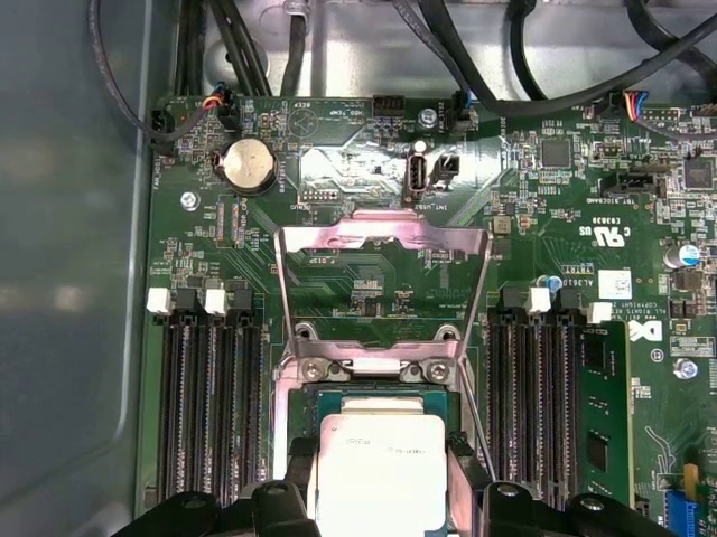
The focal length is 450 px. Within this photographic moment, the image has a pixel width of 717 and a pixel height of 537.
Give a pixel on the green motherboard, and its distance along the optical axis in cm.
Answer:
(337, 168), 17.8 cm

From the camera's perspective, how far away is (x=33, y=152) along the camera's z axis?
11.7 cm

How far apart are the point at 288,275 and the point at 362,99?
0.078 meters

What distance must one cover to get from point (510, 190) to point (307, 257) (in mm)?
85

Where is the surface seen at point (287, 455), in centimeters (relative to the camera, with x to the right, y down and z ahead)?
(-2.6, 6.9, 16.6)

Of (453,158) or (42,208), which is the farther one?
(453,158)

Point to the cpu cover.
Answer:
[381, 232]

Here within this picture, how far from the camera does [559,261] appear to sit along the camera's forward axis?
175mm

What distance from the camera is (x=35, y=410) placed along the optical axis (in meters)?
0.119

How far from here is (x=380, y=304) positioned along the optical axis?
173 millimetres

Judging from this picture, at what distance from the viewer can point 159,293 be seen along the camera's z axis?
0.511ft

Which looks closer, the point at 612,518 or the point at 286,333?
the point at 612,518

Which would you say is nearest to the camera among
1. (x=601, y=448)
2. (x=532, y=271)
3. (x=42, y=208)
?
(x=42, y=208)

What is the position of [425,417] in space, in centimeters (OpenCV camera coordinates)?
(2.3, 4.9, 15.1)

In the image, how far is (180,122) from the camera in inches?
7.04

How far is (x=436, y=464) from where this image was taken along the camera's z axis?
14.9 cm

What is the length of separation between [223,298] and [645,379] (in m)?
0.163

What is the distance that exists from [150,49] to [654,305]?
8.88 inches

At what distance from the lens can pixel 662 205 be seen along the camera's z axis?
177 millimetres
